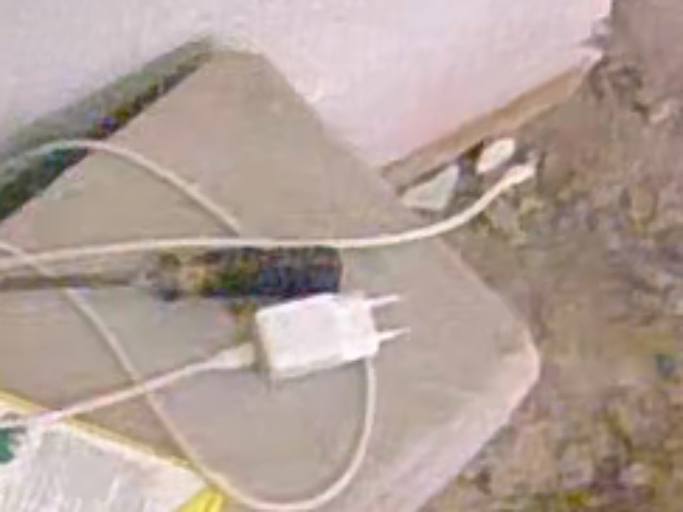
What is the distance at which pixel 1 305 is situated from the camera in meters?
0.792

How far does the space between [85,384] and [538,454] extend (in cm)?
60.9

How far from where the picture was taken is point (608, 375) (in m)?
1.371

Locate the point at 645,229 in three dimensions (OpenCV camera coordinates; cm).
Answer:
(25.8, -2.3, 141.6)

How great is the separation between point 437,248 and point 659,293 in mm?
603

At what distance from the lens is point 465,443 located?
865 millimetres

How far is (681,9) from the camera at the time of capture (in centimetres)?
147.7

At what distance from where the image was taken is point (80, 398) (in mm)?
771

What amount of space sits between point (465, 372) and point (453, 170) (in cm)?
51.0

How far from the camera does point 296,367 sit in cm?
78.8

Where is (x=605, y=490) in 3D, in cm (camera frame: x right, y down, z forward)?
(21.0, 18.8, 131.5)

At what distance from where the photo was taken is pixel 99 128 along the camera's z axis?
0.859 metres

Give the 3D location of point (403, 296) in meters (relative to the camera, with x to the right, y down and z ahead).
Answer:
(0.030, 0.021, 0.815)

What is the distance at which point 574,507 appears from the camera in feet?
4.270

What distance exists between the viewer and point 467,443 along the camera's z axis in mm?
865

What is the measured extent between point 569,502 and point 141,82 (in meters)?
0.600
